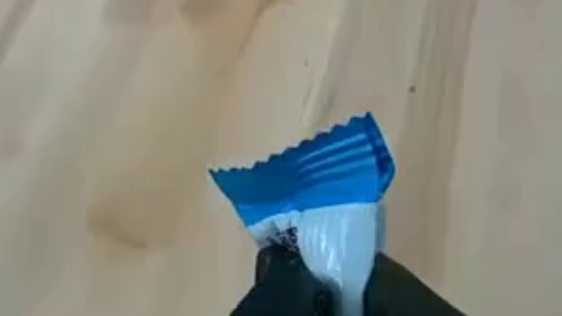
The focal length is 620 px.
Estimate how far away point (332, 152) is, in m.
0.097
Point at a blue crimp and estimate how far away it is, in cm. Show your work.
Pixel: (332, 171)
Opposite edges: (236, 208), (386, 151)
Apparent size = sqrt((386 - 236)**2 + (208 - 151)**2) = 160 px
Real size ~ 2.6 cm
Depth = focal length * real size / apparent size = 620 * 2.6 / 160 = 10.1 cm
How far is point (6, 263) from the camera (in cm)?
28.1
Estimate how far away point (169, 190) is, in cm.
29.2
